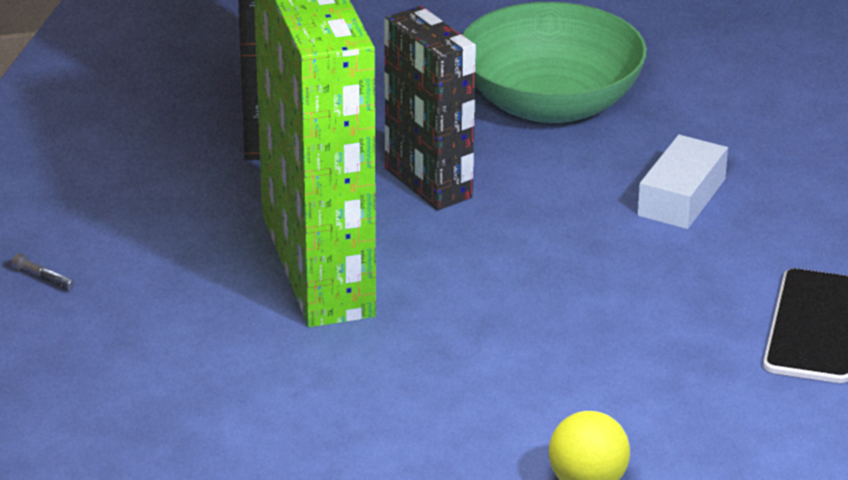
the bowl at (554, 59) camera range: 2.7 metres
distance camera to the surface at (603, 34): 2.7 metres
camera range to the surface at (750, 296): 2.4 metres
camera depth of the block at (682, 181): 2.5 metres
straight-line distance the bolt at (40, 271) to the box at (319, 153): 0.3 metres
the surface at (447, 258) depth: 2.4 metres
